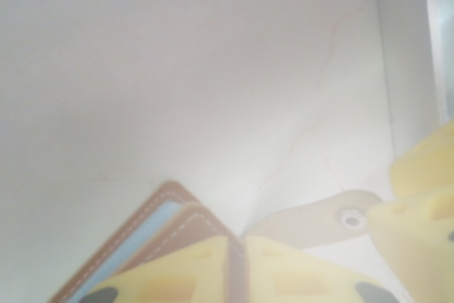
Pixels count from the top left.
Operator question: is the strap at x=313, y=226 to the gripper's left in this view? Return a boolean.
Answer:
false
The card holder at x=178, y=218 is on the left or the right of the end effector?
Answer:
left
